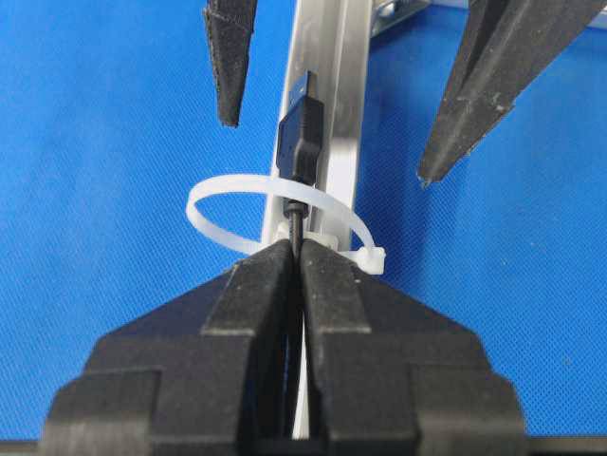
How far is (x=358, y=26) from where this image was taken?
23.4cm

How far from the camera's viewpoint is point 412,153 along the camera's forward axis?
0.802ft

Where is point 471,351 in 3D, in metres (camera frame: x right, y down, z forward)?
(0.022, 0.015, 0.079)

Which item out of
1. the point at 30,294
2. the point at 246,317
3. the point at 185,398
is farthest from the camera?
the point at 30,294

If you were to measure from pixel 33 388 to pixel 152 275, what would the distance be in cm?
5.2

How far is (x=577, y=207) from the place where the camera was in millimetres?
241

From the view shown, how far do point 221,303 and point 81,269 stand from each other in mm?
129

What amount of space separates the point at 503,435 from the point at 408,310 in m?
0.032

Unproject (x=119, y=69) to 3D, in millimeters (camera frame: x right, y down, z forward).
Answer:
(-73, -67, 249)

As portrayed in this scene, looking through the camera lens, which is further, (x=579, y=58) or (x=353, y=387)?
(x=579, y=58)

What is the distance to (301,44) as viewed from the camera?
226 mm

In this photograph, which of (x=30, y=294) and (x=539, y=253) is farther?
(x=539, y=253)

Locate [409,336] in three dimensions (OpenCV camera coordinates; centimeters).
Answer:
(1.5, 1.3, 8.2)

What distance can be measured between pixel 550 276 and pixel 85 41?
0.674ft

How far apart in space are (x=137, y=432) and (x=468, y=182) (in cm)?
19.9

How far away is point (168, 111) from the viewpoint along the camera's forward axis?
24.2 centimetres

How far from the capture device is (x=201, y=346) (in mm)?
79

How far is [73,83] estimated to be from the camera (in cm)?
24.4

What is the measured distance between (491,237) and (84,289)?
0.149 meters

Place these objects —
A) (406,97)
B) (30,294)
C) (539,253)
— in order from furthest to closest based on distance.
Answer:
(406,97) > (539,253) > (30,294)

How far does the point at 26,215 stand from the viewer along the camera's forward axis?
22.0 centimetres

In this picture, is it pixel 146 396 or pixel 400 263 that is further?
pixel 400 263

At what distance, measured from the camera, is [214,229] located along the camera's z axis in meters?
0.173
